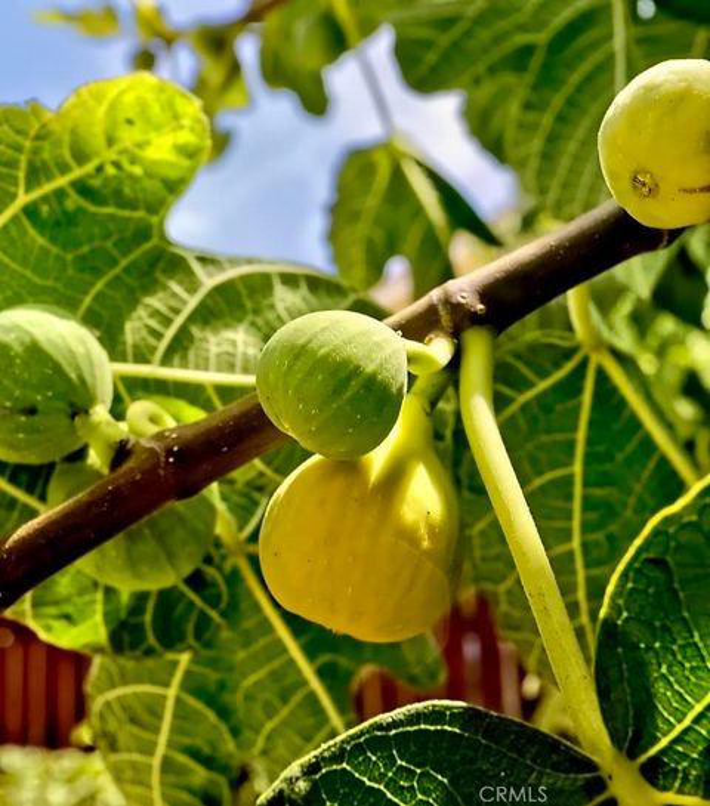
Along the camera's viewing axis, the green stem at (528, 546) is 36.9 cm out.
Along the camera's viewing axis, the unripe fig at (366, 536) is 38.5 cm out.
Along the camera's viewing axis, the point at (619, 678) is 38.1 cm out.
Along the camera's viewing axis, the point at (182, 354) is 51.1 cm out.
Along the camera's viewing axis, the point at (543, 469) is 51.3 cm out.
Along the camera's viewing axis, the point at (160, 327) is 51.6 cm out.
